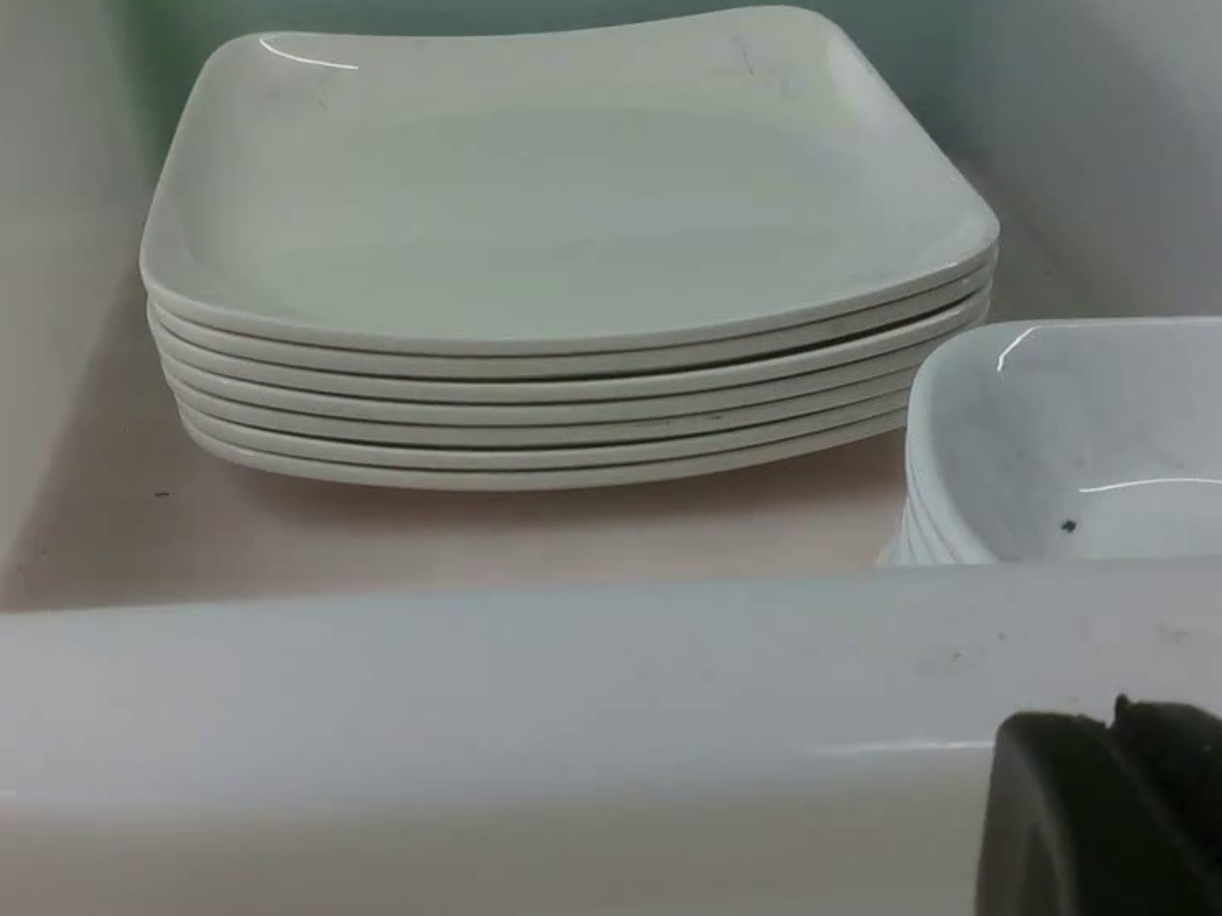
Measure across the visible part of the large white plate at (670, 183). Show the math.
True span ≈ 23.6 cm
Edge pixels: (152, 207), (952, 165)
Span in the image = √((952 - 152)² + (207 - 165)²) = 801 px
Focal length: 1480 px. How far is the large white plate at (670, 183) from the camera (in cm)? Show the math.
Depth = focal length × true span / span in the image = 1480 × 23.6 / 801 = 43.6 cm
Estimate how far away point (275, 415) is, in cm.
37.2
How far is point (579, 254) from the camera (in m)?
0.443
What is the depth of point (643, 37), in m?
0.550
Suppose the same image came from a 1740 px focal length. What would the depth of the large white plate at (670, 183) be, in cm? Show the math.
Depth = focal length × true span / span in the image = 1740 × 23.6 / 801 = 51.3 cm
